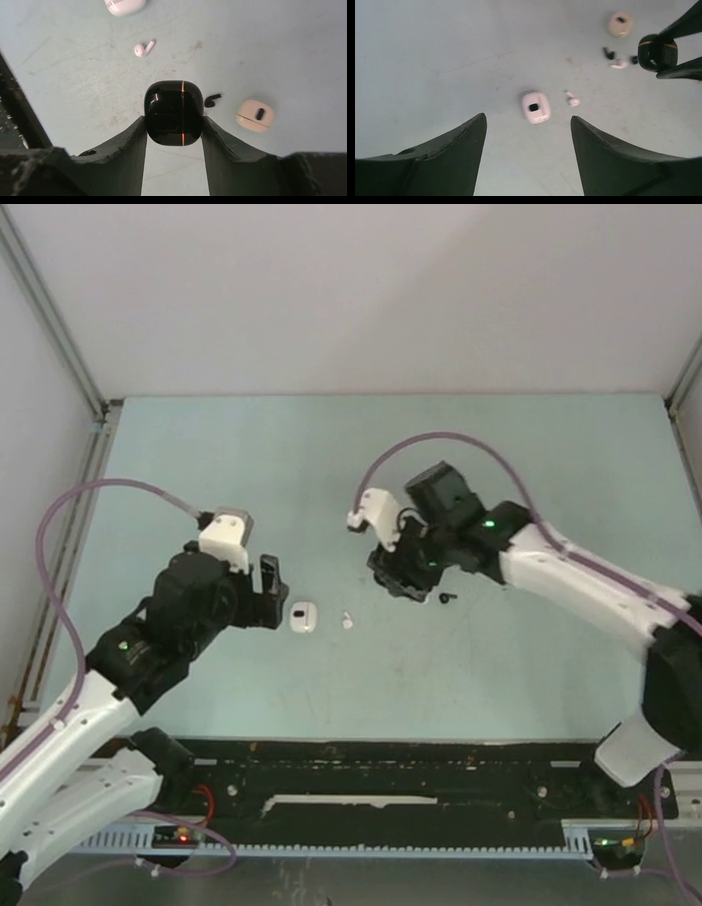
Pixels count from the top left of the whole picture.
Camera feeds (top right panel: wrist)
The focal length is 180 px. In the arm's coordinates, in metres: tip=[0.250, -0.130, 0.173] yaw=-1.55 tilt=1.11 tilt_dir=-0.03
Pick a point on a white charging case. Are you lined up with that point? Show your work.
White charging case: pixel (535, 107)
Where the gripper would land, going straight down: (518, 129)
Error right in the picture ~ 0.028 m
Error up in the picture ~ 0.036 m
Picture right, in the arm's axes = (cos(yaw), sin(yaw)) = (cos(-1.55), sin(-1.55)) = (0.021, -1.000)
Picture up, in the arm's axes = (-sin(yaw), cos(yaw)) = (1.000, 0.021)
Move = error right * picture right + error up * picture up = 0.028 * (0.021, -1.000) + 0.036 * (1.000, 0.021) = (0.037, -0.027) m
New position = tip + move = (0.250, -0.130) + (0.037, -0.027) = (0.287, -0.157) m
Distance to move = sqrt(0.037**2 + (-0.027)**2) = 0.046 m
Lined up (within 0.02 m)? 0.046 >= 0.02, so no
